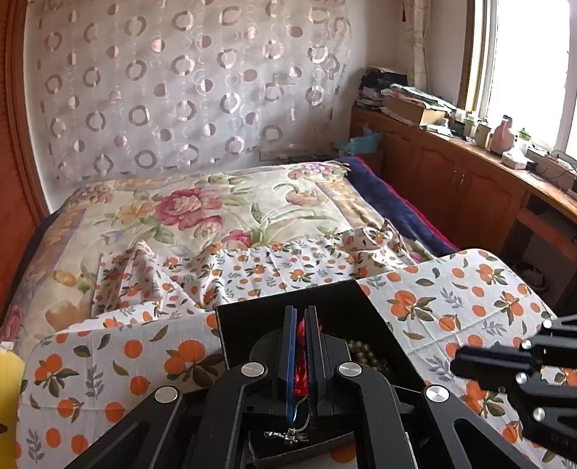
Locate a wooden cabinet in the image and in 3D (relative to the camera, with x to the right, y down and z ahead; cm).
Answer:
[483, 190], at (96.8, -23.1, 113.7)

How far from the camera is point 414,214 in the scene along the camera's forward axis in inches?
39.88

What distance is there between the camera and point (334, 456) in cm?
16.0

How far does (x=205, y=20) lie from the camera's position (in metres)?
1.358

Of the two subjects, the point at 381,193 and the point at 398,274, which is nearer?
the point at 398,274

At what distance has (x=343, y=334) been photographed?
0.821 feet

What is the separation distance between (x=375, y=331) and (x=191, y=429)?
7.32 inches

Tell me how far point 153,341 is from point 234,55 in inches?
73.79

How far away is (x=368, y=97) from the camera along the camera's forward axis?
1912 millimetres

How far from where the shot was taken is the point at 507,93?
1.219 m

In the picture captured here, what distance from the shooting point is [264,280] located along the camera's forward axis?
699 millimetres

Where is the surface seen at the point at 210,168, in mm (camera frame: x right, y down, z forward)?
(-575, -487, 1957)

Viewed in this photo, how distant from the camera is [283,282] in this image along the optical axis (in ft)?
2.263

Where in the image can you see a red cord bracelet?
[301, 372]

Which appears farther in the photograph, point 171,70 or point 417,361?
point 171,70

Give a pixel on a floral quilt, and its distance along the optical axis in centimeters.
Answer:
(210, 208), 99.7 centimeters

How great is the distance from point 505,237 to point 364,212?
762 millimetres

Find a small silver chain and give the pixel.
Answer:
(288, 435)

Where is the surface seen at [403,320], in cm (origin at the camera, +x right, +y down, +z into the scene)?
(12.4, 9.3, 27.3)

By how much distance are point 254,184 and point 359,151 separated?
910mm

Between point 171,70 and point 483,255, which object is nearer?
point 483,255
